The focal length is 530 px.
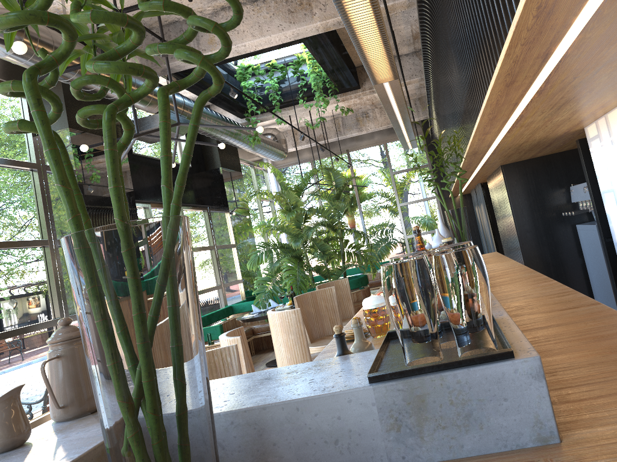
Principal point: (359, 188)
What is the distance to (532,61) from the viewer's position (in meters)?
2.16

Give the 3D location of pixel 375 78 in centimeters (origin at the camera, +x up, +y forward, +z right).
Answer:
(60, 294, 9)

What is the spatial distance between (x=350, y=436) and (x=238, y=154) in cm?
1106

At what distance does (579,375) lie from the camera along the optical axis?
1.25 metres

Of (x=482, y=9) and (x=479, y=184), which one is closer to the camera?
(x=482, y=9)

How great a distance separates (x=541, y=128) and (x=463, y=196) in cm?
878

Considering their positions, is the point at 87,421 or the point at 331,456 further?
the point at 87,421

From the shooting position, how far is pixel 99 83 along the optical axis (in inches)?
40.3

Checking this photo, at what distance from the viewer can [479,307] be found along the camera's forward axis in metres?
1.01

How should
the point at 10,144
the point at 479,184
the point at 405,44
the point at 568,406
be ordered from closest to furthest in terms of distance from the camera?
the point at 568,406 < the point at 10,144 < the point at 405,44 < the point at 479,184

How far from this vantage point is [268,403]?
101cm

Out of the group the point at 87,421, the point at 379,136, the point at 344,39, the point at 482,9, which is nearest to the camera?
the point at 87,421

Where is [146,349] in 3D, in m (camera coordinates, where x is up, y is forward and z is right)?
(-0.24, 0.80, -0.32)

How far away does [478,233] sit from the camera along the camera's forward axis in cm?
1277

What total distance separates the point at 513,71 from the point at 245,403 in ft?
5.73

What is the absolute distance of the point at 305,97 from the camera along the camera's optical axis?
29.9 feet

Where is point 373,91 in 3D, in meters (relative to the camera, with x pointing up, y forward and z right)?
(1.70, 9.40, 0.24)

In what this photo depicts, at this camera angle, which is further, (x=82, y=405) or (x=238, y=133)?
(x=238, y=133)

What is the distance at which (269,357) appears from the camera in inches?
327

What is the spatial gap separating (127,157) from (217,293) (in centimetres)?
348

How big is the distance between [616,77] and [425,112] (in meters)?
9.73

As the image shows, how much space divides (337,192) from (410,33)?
314 cm

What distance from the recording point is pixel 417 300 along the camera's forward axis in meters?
1.04
